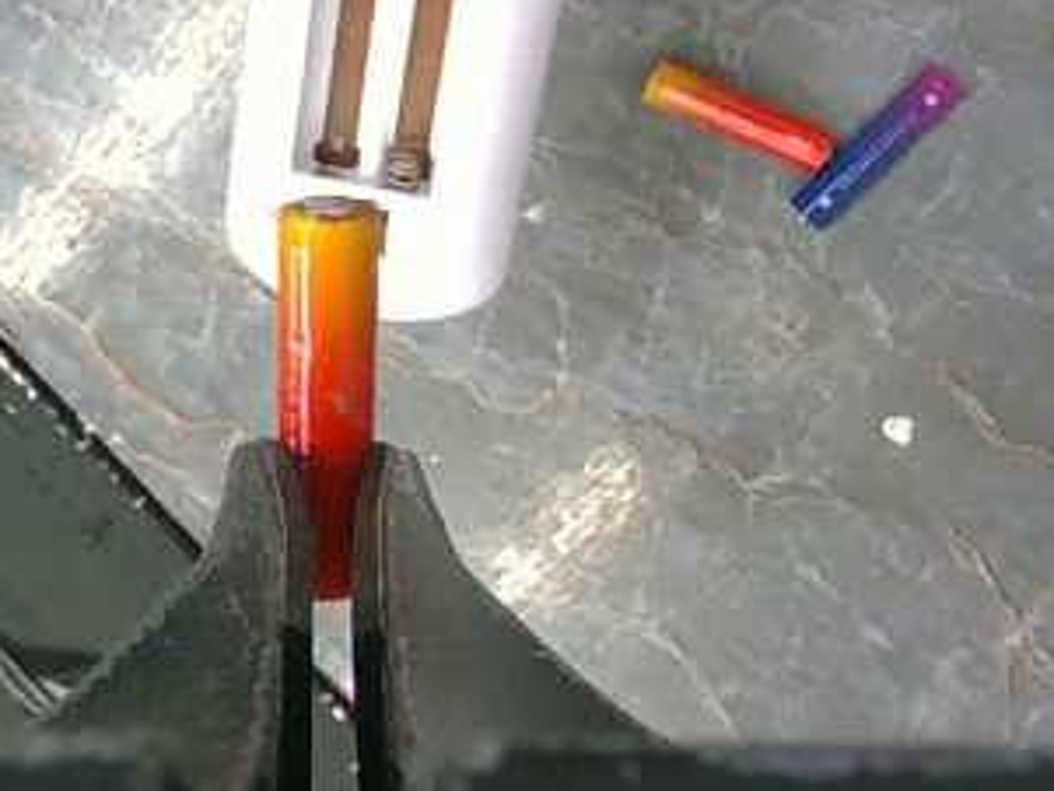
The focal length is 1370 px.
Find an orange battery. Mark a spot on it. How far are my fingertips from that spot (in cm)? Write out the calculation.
Where the fingertips would meet: pixel (333, 471), depth ≈ 14.9 cm
Orange battery: pixel (684, 92), depth ≈ 30.7 cm
Ahead = object depth - fingertip depth = 30.7 - 14.9 = 15.8 cm
Right of the fingertips ≈ 7.6 cm
Down from the fingertips ≈ -6.5 cm
Distance = sqrt(ahead^2 + right^2 + down^2) = sqrt(15.8^2 + 7.6^2 + (-6.5)^2) = 18.7 cm
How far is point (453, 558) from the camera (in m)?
0.107
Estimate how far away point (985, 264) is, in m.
0.308
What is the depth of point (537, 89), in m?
0.198
